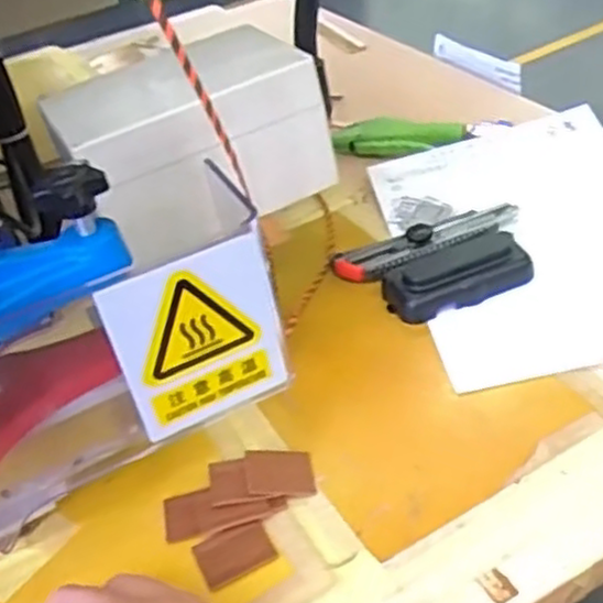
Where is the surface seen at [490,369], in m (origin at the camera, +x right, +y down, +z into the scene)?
(0.123, 0.044, 0.514)

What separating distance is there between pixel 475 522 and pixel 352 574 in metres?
0.073

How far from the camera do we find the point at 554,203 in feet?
2.117

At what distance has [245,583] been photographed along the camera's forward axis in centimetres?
41.2

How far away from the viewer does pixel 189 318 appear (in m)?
0.396

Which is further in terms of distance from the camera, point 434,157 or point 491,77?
point 491,77

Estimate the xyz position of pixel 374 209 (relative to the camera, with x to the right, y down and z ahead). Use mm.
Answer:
(65, -81, 706)

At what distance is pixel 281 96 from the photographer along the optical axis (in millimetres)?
495

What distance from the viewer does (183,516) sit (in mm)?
448

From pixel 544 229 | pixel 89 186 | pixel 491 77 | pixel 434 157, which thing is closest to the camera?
pixel 89 186

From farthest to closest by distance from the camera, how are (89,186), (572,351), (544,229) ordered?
(544,229) > (572,351) > (89,186)

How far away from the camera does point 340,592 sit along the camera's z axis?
0.400 meters

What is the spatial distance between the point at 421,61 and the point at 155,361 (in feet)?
2.075

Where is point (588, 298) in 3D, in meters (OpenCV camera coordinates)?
(0.203, -0.002, 0.555)

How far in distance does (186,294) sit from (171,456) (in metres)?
0.130

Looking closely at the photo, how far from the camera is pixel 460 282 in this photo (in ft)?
1.851

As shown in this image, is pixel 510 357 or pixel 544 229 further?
pixel 544 229

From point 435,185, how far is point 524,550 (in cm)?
36.4

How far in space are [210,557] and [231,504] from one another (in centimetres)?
3.1

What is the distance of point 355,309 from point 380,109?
35.7 cm

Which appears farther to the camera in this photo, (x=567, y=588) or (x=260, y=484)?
(x=260, y=484)

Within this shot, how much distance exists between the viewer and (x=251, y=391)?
436 mm

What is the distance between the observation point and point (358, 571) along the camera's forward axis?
410 millimetres
